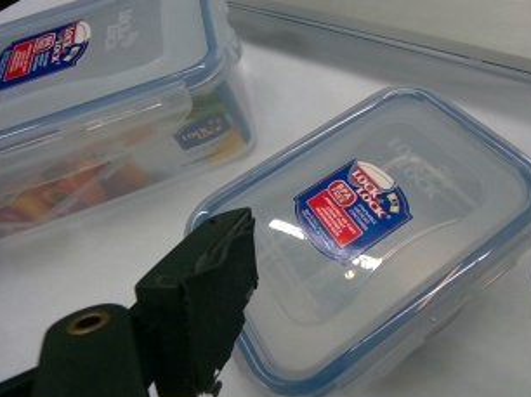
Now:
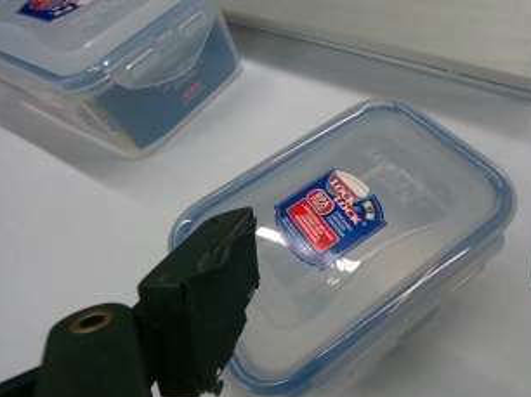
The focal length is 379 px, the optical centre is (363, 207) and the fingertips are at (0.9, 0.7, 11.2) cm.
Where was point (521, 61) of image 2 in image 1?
out of view
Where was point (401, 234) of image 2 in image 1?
[427, 229]
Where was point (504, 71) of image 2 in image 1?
[530, 58]
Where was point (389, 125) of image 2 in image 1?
[413, 113]
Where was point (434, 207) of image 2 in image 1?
[462, 199]
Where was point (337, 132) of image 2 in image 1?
[358, 121]
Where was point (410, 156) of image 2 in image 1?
[436, 146]
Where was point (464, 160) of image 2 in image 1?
[492, 150]
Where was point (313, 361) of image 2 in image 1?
[337, 361]
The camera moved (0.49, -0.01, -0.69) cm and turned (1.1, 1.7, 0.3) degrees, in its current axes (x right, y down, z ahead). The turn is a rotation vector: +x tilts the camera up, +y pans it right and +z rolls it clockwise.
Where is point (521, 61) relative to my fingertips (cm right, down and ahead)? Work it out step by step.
Same point in image 1: out of view, so can't triangulate
Estimated depth: about 24.2 cm
Right of the camera = (x - centre x) * depth / focal length = (521 - 363) * 24.2 / 379 = 10.1 cm
Down from the camera = (y - centre y) * depth / focal length = (61 - 207) * 24.2 / 379 = -9.3 cm
From the fingertips = (right, down, depth) - fingertips = (10.1, -9.3, 24.2) - (0.9, 0.7, 11.2) = (9.2, -10.0, 13.0) cm
Is that point where the fingertips would close? no
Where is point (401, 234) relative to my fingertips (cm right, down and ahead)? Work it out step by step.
Same point in image 1: (427, 229)
Lens distortion: small
With the camera's turn undone = (427, 229) rotated by (-1.1, -1.7, -0.3) degrees = (416, 236)
Shift in x = 416 - 401 = 15 px
Pixels from centre = 416 - 363 = 53 px
Depth = (focal length * move right - pixels from centre * move ahead) / shift = (379 * 0.49 - 53 * (-0.69)) / 15 = (185.71 - (-36.57)) / 15 = 222.28 / 15 = 14.8 cm
Right of the camera = (x - centre x) * depth / focal length = (401 - 363) * 14.8 / 379 = 1.5 cm
Down from the camera = (y - centre y) * depth / focal length = (234 - 207) * 14.8 / 379 = 1.1 cm
From the fingertips = (right, down, depth) - fingertips = (1.5, 1.1, 14.8) - (0.9, 0.7, 11.2) = (0.6, 0.4, 3.6) cm
Is that point where the fingertips would close? no
